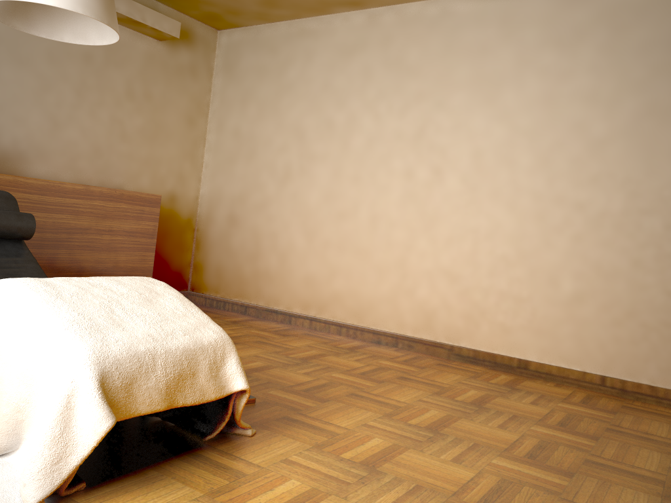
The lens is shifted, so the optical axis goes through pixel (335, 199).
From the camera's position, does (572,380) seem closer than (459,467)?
No

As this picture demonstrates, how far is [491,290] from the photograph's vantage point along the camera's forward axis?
3.69 meters

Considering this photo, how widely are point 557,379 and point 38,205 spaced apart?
3.29 m

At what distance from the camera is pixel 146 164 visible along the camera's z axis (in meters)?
4.72

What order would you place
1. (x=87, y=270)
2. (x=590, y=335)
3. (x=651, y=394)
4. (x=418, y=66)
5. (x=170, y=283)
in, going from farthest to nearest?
(x=170, y=283) → (x=418, y=66) → (x=87, y=270) → (x=590, y=335) → (x=651, y=394)

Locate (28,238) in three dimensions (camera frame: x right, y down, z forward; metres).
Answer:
(-1.46, 0.19, 2.76)

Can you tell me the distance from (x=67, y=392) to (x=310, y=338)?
2.59 meters

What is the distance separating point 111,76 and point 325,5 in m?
1.72

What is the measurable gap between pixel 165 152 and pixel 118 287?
302 cm

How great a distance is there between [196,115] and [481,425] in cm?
366

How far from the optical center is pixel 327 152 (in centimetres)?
449

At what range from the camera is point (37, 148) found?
396 centimetres

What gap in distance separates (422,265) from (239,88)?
7.60 feet

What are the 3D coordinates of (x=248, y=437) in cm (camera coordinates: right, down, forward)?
(-31, 85, 206)

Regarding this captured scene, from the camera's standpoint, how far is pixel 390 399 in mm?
2721

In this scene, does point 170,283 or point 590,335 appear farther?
point 170,283

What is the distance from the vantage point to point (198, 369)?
184cm

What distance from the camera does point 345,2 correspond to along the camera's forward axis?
4336 millimetres

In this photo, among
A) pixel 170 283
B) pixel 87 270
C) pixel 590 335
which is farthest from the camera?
pixel 170 283

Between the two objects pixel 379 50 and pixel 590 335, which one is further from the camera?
pixel 379 50

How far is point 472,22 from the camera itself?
12.9 ft

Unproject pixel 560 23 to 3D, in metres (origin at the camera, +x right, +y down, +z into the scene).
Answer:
(1.41, -1.10, 3.62)

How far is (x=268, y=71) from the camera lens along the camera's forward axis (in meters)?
4.92
